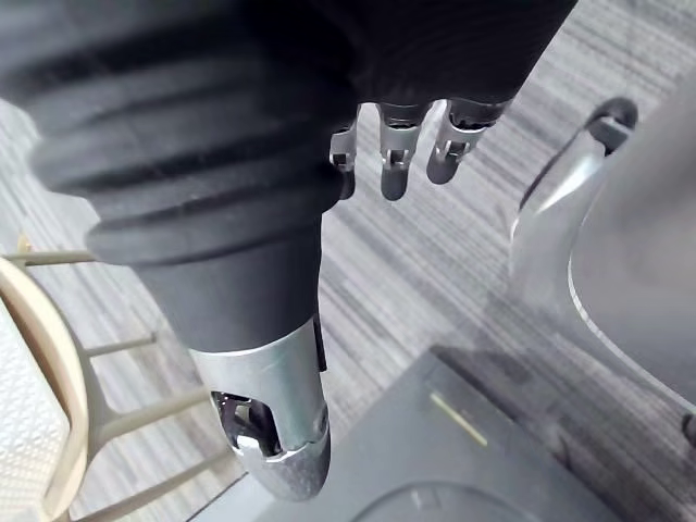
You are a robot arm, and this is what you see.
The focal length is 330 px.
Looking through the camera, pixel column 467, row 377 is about 0.57 m away.
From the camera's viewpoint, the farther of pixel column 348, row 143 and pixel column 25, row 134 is pixel column 25, row 134.
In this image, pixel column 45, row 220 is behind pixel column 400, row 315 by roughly 0.61 m.
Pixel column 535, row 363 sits 0.52 m from the camera.
